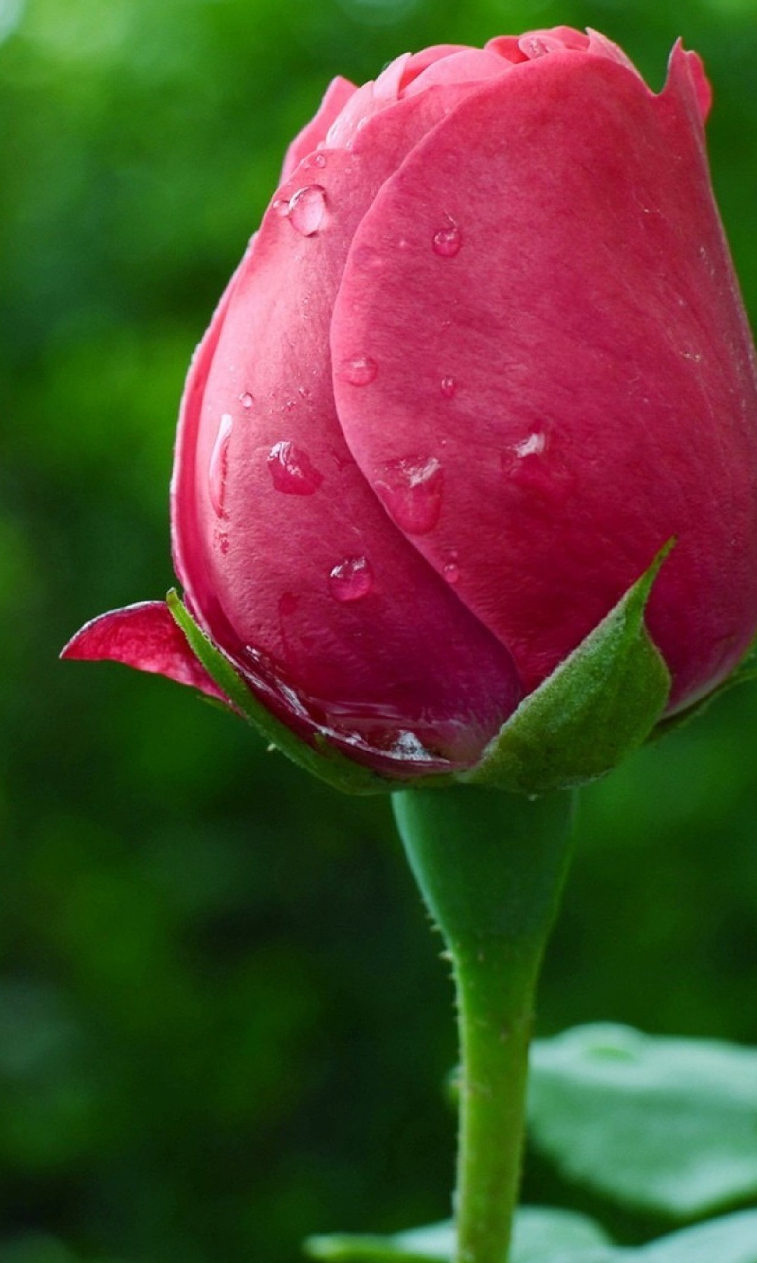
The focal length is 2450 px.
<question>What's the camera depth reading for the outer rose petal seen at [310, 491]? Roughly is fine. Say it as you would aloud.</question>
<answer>Six inches.</answer>
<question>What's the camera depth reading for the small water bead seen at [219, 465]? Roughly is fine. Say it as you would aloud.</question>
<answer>Six inches.</answer>
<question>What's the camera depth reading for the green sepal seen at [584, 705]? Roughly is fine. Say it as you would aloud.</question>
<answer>Six inches.</answer>
